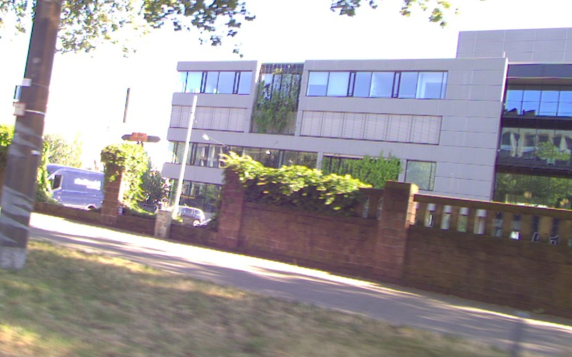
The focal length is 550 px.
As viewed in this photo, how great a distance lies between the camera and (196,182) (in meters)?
57.2

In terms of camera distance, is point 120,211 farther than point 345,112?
No

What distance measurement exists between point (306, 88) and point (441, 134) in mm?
12962

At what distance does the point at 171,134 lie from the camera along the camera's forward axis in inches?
2307

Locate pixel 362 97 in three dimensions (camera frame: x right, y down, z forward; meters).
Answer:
(7.57, -7.89, 57.56)

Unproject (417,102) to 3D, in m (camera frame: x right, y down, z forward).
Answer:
(11.05, -6.22, 49.32)

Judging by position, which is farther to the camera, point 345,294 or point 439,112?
point 439,112

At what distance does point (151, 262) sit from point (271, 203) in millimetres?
5363

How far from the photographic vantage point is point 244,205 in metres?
16.3

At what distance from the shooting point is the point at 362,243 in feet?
48.9

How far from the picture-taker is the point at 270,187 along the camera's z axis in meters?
15.8

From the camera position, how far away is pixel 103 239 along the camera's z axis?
46.5 feet

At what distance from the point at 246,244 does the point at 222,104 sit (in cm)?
4184

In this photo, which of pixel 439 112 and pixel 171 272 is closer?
pixel 171 272

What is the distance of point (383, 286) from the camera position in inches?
532

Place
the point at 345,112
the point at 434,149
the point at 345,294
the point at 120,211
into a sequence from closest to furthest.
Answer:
the point at 345,294
the point at 120,211
the point at 434,149
the point at 345,112

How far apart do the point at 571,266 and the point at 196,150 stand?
4714cm

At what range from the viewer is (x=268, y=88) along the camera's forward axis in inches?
2165

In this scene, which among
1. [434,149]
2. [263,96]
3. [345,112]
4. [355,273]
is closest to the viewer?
[355,273]

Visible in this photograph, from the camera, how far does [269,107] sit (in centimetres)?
5453

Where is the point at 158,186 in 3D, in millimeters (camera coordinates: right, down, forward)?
(-17312, 1030, 72442)

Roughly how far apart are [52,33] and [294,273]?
7.85m

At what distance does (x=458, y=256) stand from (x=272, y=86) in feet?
140
